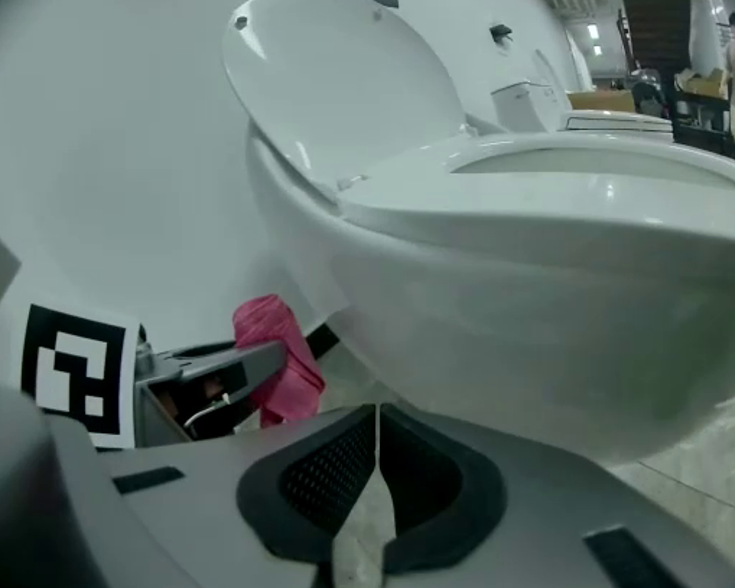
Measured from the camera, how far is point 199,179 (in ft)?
1.342

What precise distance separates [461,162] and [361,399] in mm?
514

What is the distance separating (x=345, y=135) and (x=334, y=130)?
0.016 metres

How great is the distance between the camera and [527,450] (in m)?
0.053

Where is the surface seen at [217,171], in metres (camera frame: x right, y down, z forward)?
(-0.353, -0.289, 0.424)

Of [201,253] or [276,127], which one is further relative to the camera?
[201,253]

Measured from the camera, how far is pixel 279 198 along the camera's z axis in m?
0.197

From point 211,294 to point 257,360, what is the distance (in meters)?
0.456

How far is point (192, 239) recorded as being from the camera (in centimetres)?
43.4

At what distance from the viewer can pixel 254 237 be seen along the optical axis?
0.509m

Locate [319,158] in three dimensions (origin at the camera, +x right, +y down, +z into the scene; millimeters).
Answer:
(-57, -159, 232)

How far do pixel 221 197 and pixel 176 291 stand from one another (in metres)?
0.247

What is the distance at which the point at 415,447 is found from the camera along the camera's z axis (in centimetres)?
7.2

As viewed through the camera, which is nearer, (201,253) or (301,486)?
(301,486)

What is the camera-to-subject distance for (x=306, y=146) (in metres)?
0.225

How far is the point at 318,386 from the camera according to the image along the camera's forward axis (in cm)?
21.4

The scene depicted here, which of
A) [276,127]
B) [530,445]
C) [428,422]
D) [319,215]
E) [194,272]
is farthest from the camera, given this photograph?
[194,272]

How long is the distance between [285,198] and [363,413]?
185 millimetres

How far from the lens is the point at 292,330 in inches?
8.15

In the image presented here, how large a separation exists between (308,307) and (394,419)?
1.868 ft

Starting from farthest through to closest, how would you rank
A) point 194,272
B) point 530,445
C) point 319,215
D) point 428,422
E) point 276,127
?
point 194,272 → point 276,127 → point 319,215 → point 428,422 → point 530,445

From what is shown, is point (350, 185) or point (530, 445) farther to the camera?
point (350, 185)

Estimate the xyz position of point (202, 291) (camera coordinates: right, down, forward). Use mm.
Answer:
(-405, -10, 471)
